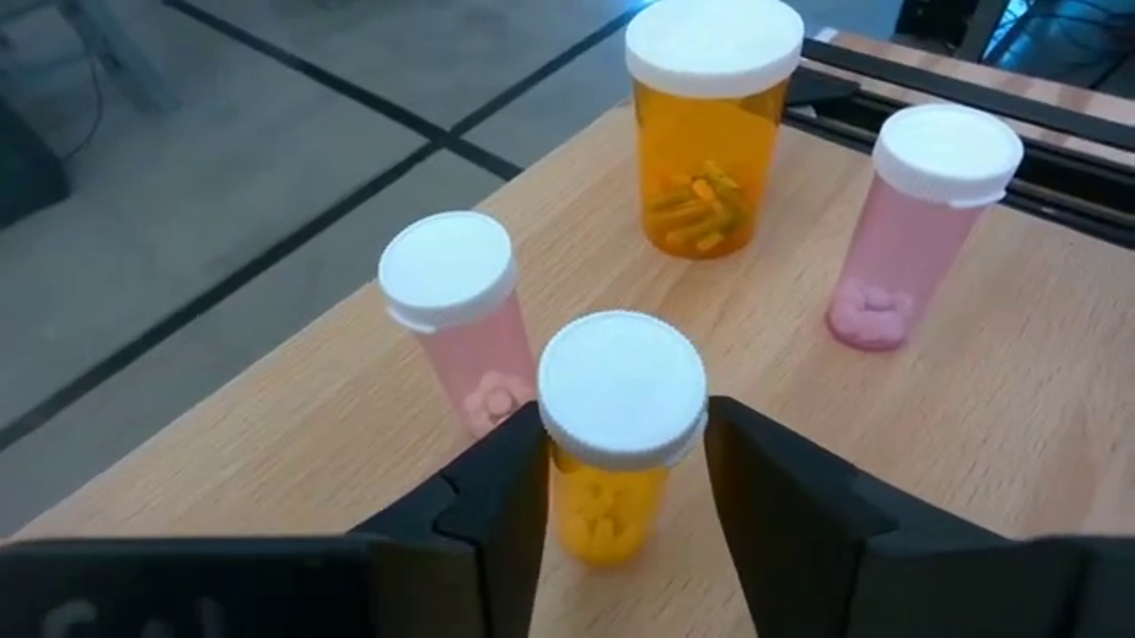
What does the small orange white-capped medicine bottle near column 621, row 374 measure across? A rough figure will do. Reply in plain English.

That'd be about 2 cm.

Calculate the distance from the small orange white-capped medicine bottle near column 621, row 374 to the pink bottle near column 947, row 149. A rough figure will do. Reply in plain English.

8 cm

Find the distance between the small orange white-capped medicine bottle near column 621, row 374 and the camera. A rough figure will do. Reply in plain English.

Estimated at 9 cm.

